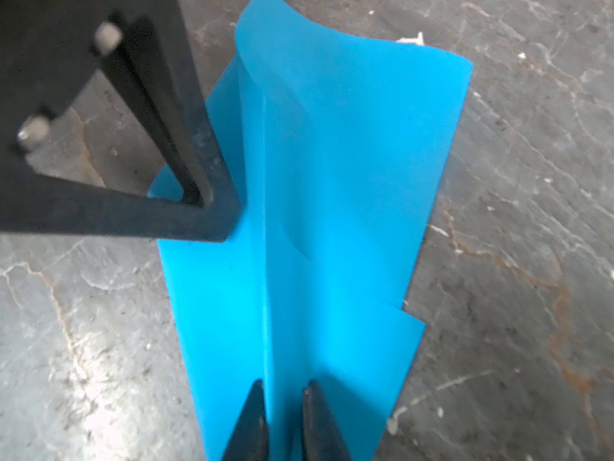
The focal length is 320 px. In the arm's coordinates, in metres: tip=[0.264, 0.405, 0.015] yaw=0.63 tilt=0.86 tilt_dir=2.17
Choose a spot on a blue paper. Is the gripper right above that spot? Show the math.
Blue paper: at (334, 111)
Going straight down, the gripper lands at: (284, 395)
Error right in the picture: about 0.020 m
Error up in the picture: about 0.095 m
Picture right, in the arm's axes = (cos(yaw), sin(yaw)) = (cos(0.63), sin(0.63)) = (0.808, 0.589)
Picture up, in the arm's axes = (-sin(yaw), cos(yaw)) = (-0.589, 0.808)
Move = error right * picture right + error up * picture up = 0.020 * (0.808, 0.589) + 0.095 * (-0.589, 0.808) = (-0.040, 0.089) m
Target = tip + move = (0.264, 0.405) + (-0.040, 0.089) = (0.224, 0.494) m
Distance to move = sqrt((-0.040)^2 + 0.089^2) = 0.098 m
Lined up (within 0.02 m)? 0.098 >= 0.02, so no
